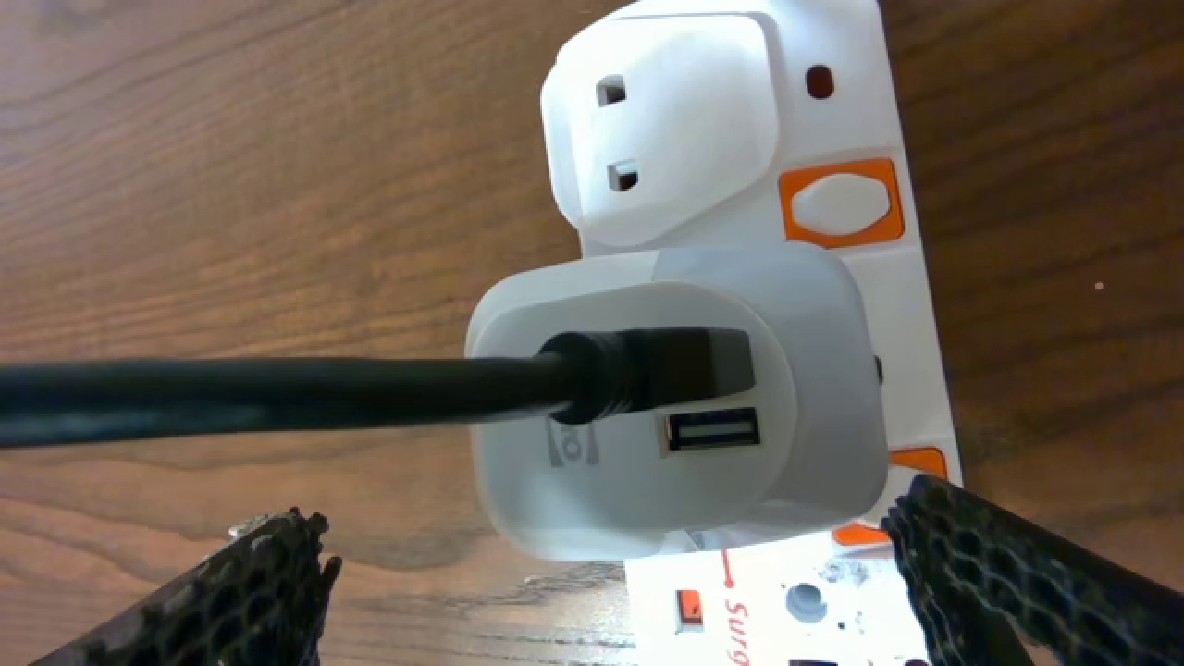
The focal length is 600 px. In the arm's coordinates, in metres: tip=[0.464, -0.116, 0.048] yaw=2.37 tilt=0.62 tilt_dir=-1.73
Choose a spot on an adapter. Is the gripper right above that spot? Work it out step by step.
Adapter: pixel (753, 465)
Where the gripper would land: (584, 550)
Gap right in the image ≈ 0.027 m
Gap up in the image ≈ 0.015 m
Image right, in the arm's axes = (cos(yaw), sin(yaw)) = (cos(2.37), sin(2.37)) = (-0.717, 0.697)
Image up, in the arm's axes = (-sin(yaw), cos(yaw)) = (-0.697, -0.717)
Move = gap right × image right + gap up × image up = 0.027 × (-0.717, 0.697) + 0.015 × (-0.697, -0.717) = (-0.030, 0.008) m
Target = tip + move = (0.464, -0.116) + (-0.030, 0.008) = (0.434, -0.108) m
Length of the move = √((-0.030)² + 0.008²) = 0.031 m
Lined up (within 0.02 m)? 0.031 ≥ 0.02, so no
